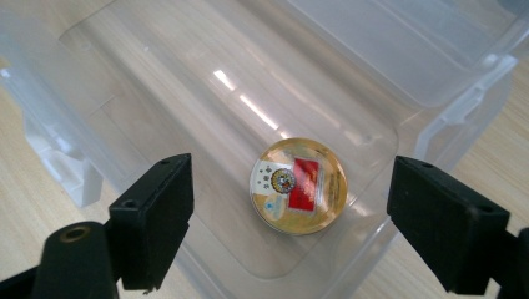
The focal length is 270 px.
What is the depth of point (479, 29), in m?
0.275
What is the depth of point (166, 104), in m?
0.243
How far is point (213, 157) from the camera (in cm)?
22.9
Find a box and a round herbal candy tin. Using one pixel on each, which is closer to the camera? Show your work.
Box: pixel (208, 77), depth: about 25.2 cm
Round herbal candy tin: pixel (298, 183), depth: about 20.0 cm
Compare the depths: 20.0 < 25.2
Closer to the camera: round herbal candy tin
